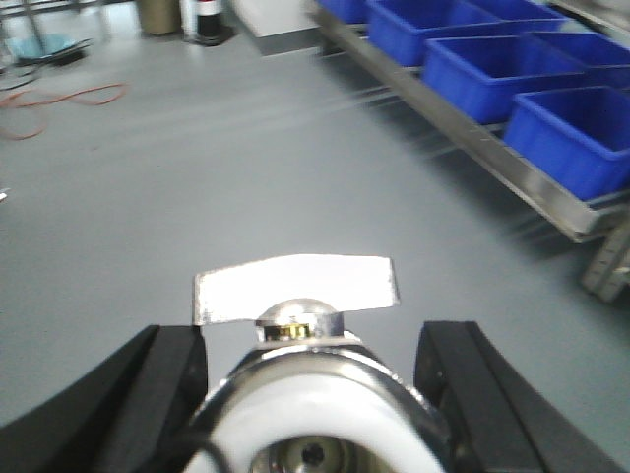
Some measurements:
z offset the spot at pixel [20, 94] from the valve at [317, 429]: 7.2 feet.
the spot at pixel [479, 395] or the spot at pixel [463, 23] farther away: The spot at pixel [463, 23].
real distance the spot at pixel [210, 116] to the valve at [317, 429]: 7.3 feet.
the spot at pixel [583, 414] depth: 4.2 feet.
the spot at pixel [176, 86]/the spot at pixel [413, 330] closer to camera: The spot at pixel [413, 330].
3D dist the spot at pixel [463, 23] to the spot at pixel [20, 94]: 6.6 feet.
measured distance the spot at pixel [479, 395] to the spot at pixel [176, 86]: 8.1 feet.
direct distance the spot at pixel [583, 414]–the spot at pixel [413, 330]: 1.5 feet.
